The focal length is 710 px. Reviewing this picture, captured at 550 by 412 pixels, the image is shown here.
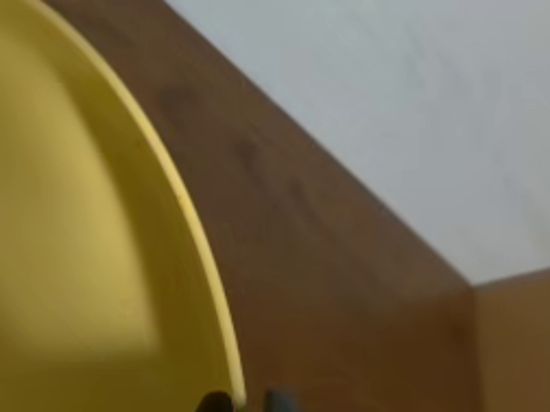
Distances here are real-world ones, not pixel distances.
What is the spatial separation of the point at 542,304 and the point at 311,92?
423 mm

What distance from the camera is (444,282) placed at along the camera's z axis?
0.87 meters

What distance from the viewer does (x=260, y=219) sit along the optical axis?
23.45 inches

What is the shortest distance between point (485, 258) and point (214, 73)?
43.3 cm

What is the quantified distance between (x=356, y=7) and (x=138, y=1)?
17.3 centimetres

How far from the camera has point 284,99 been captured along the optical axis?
2.114 feet

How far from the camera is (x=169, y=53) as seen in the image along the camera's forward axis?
56.6cm

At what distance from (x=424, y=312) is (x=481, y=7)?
14.23 inches

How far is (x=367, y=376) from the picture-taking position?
656 mm

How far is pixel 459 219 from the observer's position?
80.0 centimetres

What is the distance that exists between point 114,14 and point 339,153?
276 millimetres

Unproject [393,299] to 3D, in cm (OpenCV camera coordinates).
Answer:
(12.2, 9.7, 74.6)

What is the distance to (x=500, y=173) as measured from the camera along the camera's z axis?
2.401 feet

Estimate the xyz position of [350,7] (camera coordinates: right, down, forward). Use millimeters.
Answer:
(58, -156, 557)

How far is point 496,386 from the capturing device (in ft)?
2.75

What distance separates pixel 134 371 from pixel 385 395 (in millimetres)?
598

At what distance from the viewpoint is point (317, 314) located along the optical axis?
0.62 m

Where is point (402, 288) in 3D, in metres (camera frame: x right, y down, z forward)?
(0.135, 0.088, 0.770)
